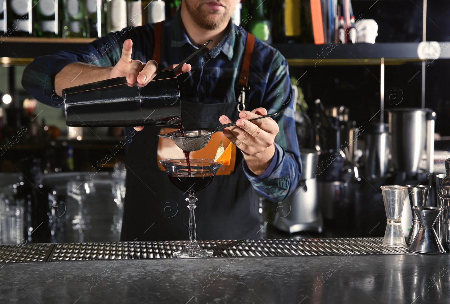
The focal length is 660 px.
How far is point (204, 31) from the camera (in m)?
1.457
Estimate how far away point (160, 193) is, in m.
1.439
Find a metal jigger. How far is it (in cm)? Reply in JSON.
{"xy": [416, 200], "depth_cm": 111.5}
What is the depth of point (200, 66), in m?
1.475
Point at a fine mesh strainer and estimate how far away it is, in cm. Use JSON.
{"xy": [199, 135], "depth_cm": 115.0}
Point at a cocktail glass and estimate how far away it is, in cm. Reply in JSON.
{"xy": [191, 188], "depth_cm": 109.8}
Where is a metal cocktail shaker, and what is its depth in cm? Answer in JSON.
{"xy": [123, 103], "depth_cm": 104.1}
